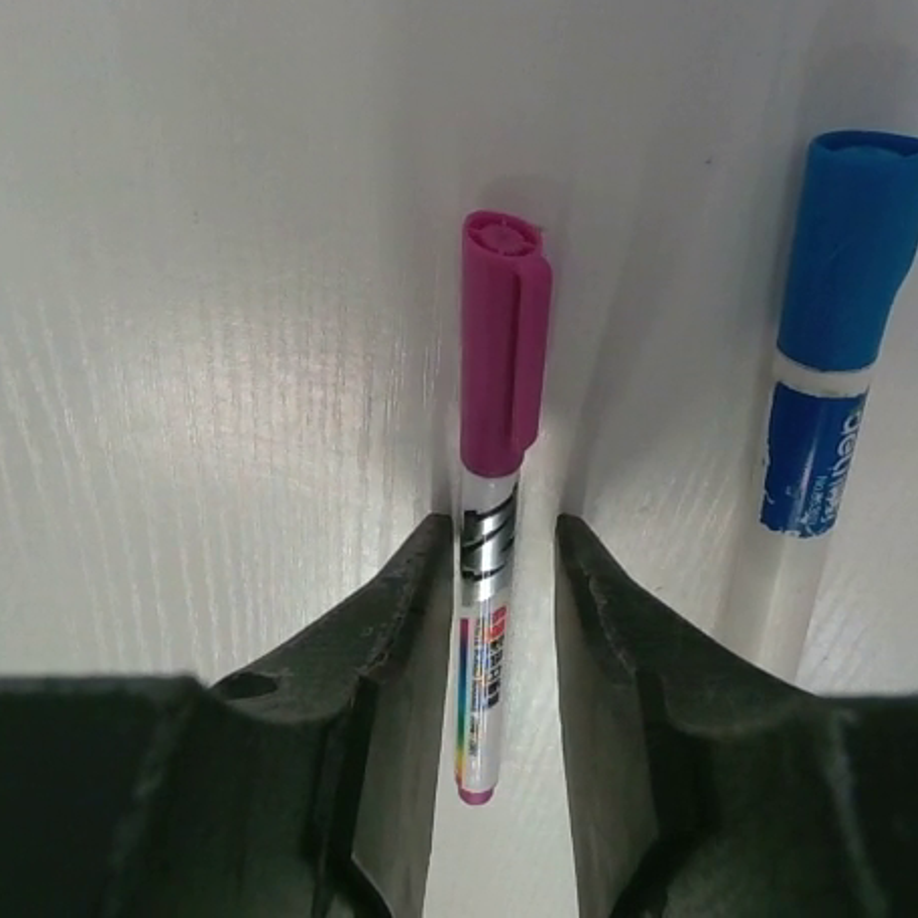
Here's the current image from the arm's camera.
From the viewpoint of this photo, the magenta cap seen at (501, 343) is 11.8cm away.
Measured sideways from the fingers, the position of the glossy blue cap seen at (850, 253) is 4.9cm to the right.
